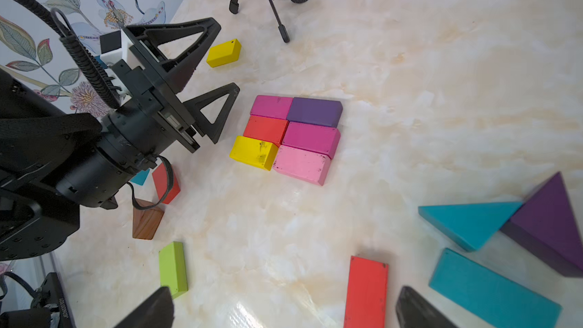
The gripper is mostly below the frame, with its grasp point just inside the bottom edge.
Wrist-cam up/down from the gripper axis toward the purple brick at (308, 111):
Up.
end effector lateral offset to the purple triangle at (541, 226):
Right: 15.5 cm.
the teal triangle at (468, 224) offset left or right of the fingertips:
Right: 12.4 cm.
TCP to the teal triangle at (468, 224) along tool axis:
6.3 cm.
